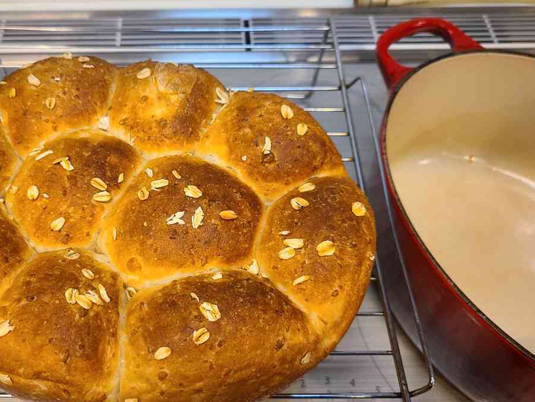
depth of the pot handle = 41.7 centimetres
the surface at (194, 294) distance from lens = 28.2 centimetres
depth of the surface at (87, 397) = 27.3 centimetres
the pot handle located at (416, 28) → the surface at (497, 107) length = 9.6 centimetres
the surface at (448, 88) distance from lens = 43.5 centimetres
